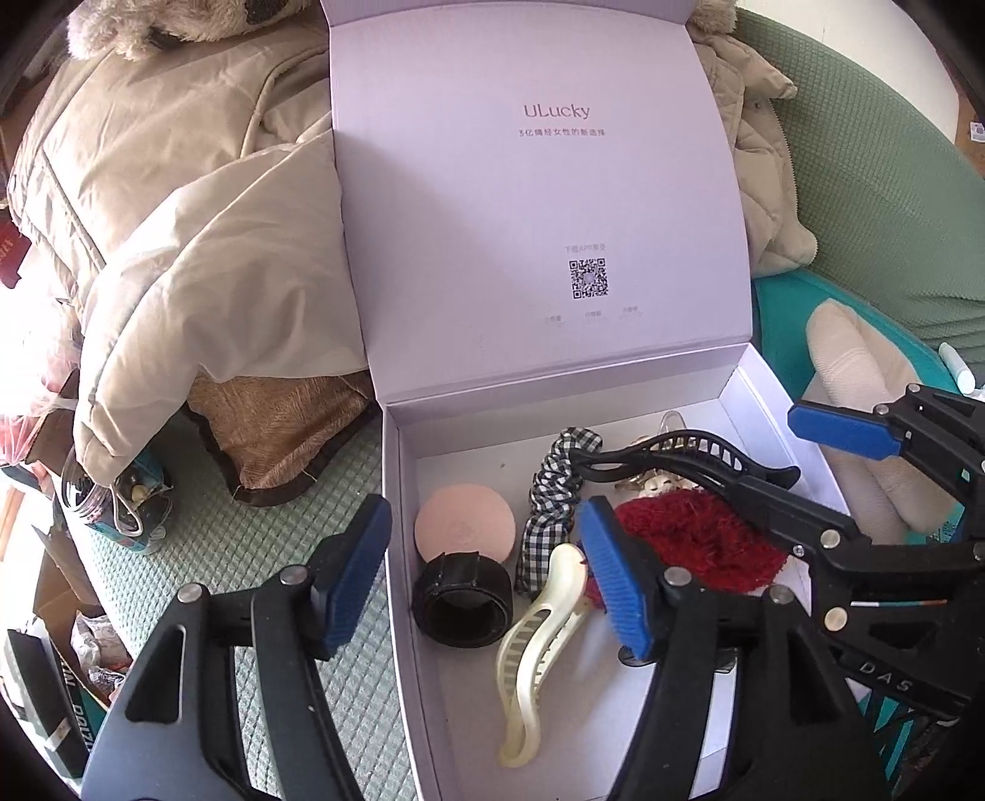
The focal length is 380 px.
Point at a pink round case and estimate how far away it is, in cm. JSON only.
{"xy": [465, 524], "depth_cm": 18.0}
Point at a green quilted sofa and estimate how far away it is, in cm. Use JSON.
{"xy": [246, 543], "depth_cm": 19.5}
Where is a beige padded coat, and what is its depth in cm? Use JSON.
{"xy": [203, 247], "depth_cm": 10.3}
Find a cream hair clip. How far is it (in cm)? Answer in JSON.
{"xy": [541, 647], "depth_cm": 13.1}
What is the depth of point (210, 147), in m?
0.124
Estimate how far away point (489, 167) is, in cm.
15.6
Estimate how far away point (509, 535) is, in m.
0.176
